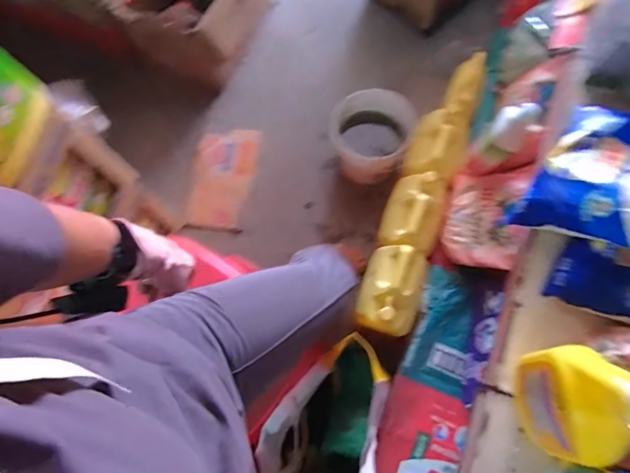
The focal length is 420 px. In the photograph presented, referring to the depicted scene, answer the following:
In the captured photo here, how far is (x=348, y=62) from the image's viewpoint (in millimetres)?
1408

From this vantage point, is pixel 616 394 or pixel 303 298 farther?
pixel 303 298

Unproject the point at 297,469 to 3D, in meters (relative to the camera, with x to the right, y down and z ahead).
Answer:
(-0.034, 0.476, 0.858)

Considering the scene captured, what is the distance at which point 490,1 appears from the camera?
1.25 metres

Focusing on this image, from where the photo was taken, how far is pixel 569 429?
445 millimetres

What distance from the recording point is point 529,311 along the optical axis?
56.9 cm

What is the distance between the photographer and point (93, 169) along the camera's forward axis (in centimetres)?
84.6

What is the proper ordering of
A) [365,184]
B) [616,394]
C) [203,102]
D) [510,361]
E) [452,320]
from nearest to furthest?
1. [616,394]
2. [510,361]
3. [452,320]
4. [365,184]
5. [203,102]

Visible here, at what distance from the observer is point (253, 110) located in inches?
52.47

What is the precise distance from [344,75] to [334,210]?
19.57 inches

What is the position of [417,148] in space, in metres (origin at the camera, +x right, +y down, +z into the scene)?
(0.254, -0.217, 1.018)

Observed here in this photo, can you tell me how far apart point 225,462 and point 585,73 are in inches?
29.24

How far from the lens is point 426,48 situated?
1.37 metres

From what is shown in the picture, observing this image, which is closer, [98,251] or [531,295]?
[98,251]

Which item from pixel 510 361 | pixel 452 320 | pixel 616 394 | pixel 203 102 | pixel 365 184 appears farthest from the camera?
pixel 203 102

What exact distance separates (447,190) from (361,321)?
38.7 cm

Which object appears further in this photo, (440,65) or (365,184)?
(440,65)

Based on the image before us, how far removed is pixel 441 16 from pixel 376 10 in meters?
0.21

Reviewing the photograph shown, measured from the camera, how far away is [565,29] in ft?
2.40

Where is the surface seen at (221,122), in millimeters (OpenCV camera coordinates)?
(-289, -357, 1325)

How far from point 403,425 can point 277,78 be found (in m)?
1.09

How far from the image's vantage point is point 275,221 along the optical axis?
1247 mm

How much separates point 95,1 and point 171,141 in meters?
0.43
